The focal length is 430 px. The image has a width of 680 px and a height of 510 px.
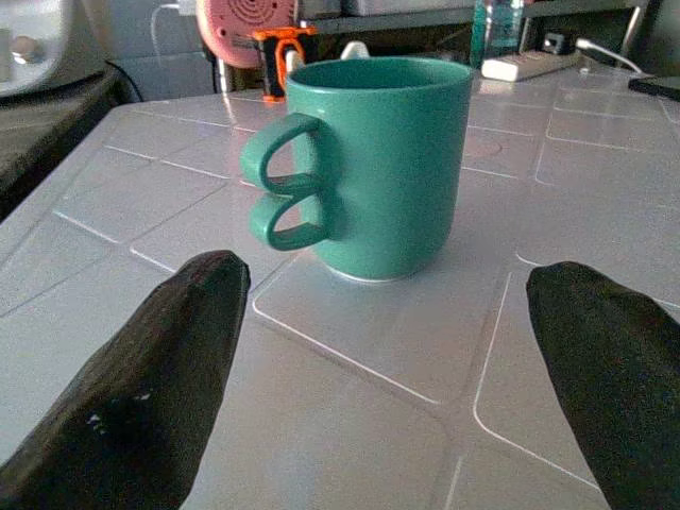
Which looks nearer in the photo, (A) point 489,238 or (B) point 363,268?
(B) point 363,268

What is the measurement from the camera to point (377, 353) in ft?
0.576

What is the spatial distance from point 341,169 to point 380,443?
0.340ft

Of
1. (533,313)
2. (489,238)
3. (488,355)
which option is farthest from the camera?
(489,238)

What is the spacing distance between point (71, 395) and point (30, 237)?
28.3 centimetres

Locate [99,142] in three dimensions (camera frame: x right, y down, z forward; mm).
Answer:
(-260, -113, 465)

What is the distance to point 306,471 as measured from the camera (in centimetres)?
13.3

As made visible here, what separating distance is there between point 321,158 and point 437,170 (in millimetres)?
48

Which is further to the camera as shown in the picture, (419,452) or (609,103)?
(609,103)

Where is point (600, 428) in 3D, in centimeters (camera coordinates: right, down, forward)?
(4.6, 3.2, 7.5)

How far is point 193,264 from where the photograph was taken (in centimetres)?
8.7

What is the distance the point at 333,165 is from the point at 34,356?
154mm

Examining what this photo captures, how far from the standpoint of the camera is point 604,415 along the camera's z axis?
0.241 ft

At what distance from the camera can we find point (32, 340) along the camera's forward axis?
0.641ft

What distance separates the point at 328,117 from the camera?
16.6cm

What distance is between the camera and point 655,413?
62mm

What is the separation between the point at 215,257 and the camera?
0.295ft

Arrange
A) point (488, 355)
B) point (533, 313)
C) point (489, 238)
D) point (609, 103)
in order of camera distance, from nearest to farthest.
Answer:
point (533, 313) < point (488, 355) < point (489, 238) < point (609, 103)

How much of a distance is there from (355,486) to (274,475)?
0.025 m

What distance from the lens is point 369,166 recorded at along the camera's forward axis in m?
0.172

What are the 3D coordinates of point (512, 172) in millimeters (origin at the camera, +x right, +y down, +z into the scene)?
(133, -57, 325)

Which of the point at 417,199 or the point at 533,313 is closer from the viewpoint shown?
the point at 533,313

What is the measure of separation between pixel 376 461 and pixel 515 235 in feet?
0.531
